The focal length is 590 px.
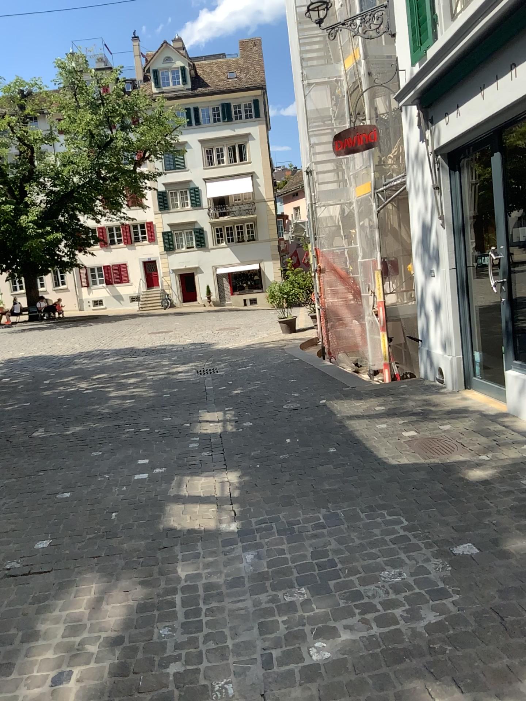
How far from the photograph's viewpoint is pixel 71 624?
2.57 metres

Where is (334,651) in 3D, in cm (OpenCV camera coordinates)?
(26, 114, 221)

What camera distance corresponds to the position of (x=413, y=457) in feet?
13.9

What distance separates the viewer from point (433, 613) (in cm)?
236

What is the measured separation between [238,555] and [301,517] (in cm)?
53

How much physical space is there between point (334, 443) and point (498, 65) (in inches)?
126

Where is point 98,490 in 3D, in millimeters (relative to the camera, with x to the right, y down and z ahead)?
(-1214, 1040, 4316)

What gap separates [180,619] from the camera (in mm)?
2539

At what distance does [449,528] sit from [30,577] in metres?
2.19

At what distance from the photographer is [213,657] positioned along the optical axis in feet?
7.45

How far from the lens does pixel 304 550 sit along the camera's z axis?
3.04 metres

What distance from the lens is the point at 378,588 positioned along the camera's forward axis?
2586 mm

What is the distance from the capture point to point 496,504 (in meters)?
3.28

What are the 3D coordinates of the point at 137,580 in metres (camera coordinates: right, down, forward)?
(-0.63, 1.15, 2.92)

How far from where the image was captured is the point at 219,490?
4.11 m

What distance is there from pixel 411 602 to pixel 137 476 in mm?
2642
